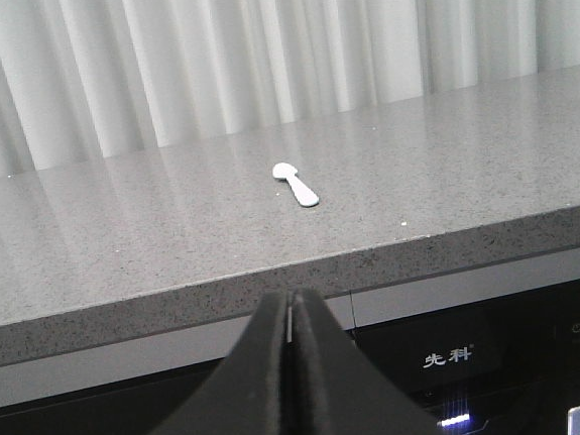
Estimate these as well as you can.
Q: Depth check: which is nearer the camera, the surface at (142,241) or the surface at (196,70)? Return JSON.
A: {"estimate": "surface at (142,241)"}
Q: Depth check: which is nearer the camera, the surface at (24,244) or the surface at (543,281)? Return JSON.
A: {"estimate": "surface at (543,281)"}
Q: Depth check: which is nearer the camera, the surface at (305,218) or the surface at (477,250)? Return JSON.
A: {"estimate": "surface at (477,250)"}
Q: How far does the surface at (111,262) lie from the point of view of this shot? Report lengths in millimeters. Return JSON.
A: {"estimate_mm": 527}
